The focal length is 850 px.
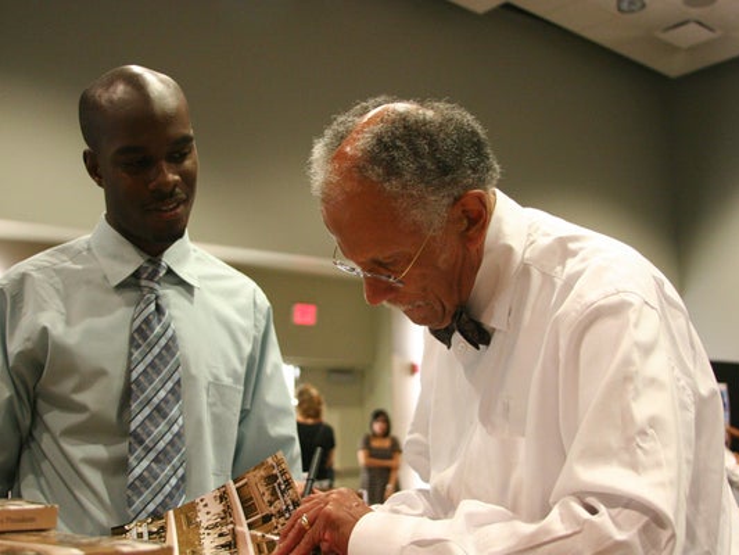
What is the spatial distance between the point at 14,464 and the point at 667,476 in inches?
43.3

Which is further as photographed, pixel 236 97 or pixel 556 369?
pixel 236 97

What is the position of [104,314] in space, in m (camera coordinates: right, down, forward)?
(-0.49, 0.07, 1.56)

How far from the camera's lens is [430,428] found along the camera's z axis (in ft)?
4.60

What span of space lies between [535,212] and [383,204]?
281mm

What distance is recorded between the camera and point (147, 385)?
150 centimetres

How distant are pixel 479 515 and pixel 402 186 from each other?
0.44m

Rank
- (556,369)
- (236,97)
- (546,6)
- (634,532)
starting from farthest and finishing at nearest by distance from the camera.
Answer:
(546,6)
(236,97)
(556,369)
(634,532)

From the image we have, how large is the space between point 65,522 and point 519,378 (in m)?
0.81

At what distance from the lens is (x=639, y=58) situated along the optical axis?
723 cm

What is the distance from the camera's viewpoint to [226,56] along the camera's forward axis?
191 inches

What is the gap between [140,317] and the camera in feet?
5.12

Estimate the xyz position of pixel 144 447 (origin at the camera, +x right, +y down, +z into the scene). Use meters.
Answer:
(-0.39, 0.29, 1.46)

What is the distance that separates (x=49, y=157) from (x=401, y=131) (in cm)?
337

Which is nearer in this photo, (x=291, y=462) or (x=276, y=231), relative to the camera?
(x=291, y=462)

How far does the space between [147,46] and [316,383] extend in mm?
3746

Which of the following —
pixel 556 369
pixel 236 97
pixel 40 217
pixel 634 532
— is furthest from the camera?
pixel 236 97

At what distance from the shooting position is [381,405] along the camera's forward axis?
300 inches

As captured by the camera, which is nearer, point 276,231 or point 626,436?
point 626,436

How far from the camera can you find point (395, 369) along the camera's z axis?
758 cm

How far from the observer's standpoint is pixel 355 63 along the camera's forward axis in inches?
216

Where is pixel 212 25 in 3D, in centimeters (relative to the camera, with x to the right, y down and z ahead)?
(-89, -143, 483)

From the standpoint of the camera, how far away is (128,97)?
5.15ft
